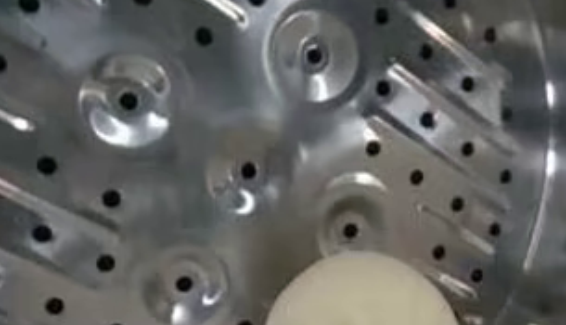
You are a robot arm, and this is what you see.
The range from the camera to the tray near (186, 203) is 24cm.
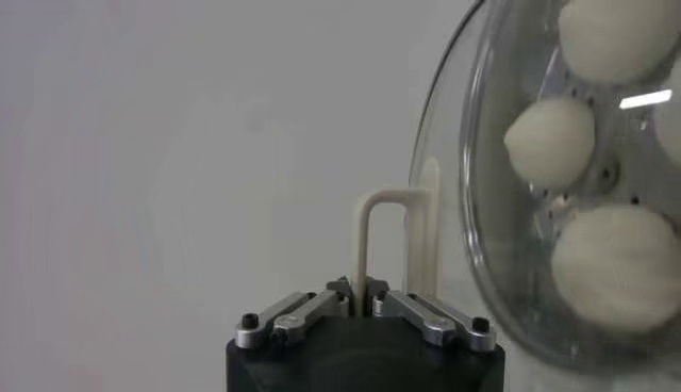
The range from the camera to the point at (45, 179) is 59cm.
